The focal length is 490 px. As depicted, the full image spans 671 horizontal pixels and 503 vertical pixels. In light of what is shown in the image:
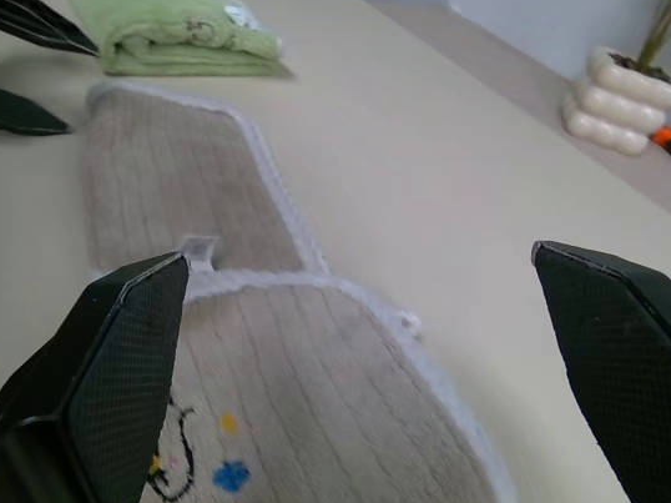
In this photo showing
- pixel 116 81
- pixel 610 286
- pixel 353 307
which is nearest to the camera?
pixel 610 286

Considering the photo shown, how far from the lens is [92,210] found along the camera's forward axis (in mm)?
254

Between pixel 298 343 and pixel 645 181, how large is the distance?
45.3 cm

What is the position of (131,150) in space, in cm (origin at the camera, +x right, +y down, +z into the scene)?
(-12.3, -6.1, 29.0)

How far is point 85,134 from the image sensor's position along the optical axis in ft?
0.994

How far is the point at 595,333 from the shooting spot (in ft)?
0.268

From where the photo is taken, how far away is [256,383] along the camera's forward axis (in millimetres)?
191

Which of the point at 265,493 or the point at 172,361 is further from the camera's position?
the point at 265,493

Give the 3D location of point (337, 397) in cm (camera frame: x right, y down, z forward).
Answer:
(0.1, 5.6, 19.0)

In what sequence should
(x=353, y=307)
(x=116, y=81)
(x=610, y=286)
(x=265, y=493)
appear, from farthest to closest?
1. (x=116, y=81)
2. (x=353, y=307)
3. (x=265, y=493)
4. (x=610, y=286)

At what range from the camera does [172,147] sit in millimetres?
301

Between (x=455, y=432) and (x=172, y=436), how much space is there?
3.94 inches

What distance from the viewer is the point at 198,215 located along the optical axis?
26.5cm

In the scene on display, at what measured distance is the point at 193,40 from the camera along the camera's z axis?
38.6 cm

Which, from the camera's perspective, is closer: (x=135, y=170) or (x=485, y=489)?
(x=485, y=489)

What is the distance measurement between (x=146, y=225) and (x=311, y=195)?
0.354 ft

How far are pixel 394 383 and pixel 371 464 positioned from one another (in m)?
0.034

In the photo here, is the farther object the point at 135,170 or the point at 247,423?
the point at 135,170

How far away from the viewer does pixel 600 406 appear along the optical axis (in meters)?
0.080

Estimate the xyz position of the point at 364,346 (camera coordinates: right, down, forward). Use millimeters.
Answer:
(12, 40, 209)

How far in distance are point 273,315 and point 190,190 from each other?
0.104m

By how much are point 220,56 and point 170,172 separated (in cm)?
17.2

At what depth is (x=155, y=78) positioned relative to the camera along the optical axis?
0.391m
